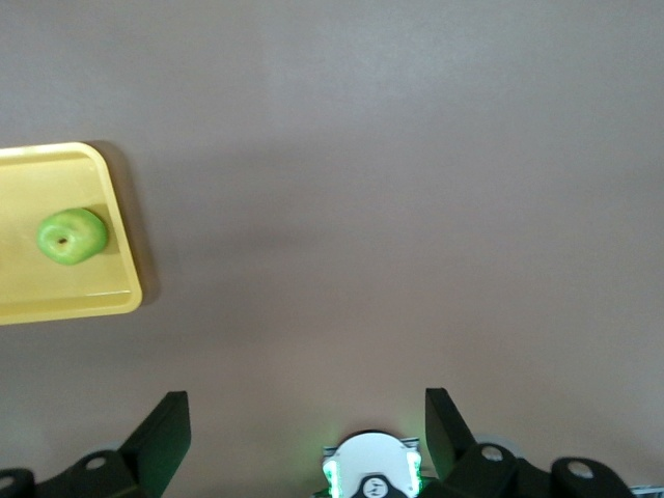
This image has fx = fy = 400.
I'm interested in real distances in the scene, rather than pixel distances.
Between the point at 497,104 and the point at 243,266, the distance is 447 mm.
Of the pair the point at 85,323 and the point at 497,104, the one farther out is the point at 85,323.
Measured from the camera, the point at 243,266 is 639 mm away.
As the crow flies, the point at 307,279 to the point at 639,362 is 624 mm.
Between the point at 8,261 and the point at 639,362, the one more in the foreground is the point at 8,261.
Taking depth into account, the point at 582,348 and the point at 85,323 are 862 mm apart.
